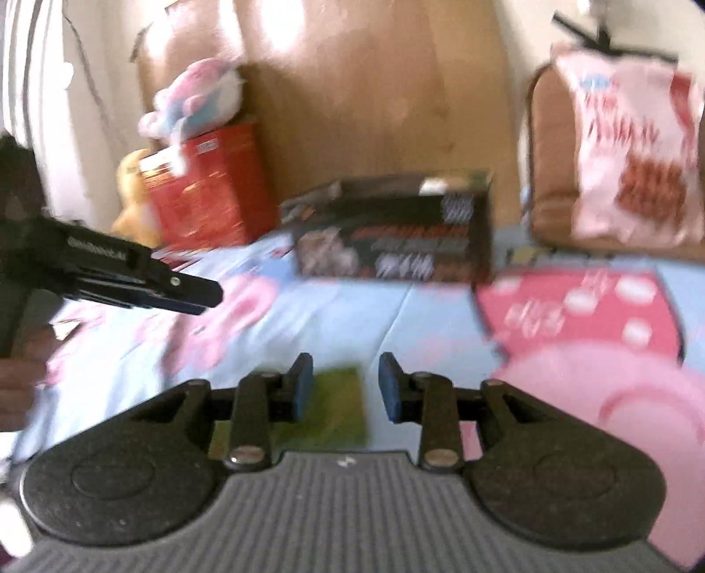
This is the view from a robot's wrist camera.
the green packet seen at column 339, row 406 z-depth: 18 cm.
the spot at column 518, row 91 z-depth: 34 cm.
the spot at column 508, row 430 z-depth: 6 cm.
